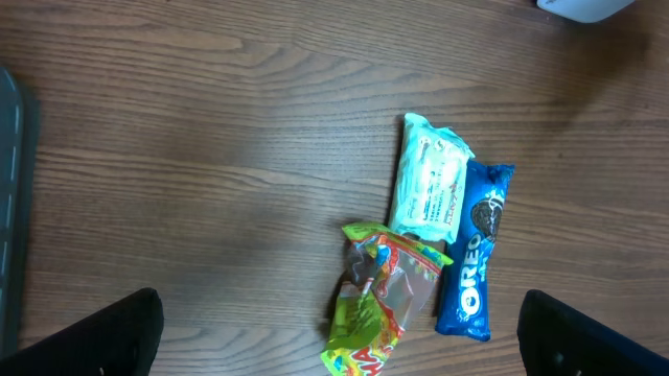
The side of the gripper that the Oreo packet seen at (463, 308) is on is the right.
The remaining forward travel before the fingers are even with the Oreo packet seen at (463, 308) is 0.191m.
